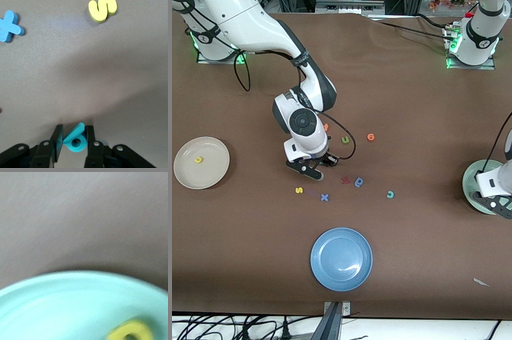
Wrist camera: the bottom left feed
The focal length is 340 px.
- How far back from the lens is the point at (62, 216)?
- 20.3 centimetres.
- How far is it from the point at (62, 216) over to the point at (143, 274)?
- 5.9 centimetres.
- What is the depth value of the point at (126, 283)?
- 18.2 centimetres.
- How far apart, point to point, are the point at (124, 330) and the point at (139, 279)?
- 3.2 centimetres.
- Find the distance between the point at (126, 283) and the point at (78, 207).
- 5.3 centimetres.
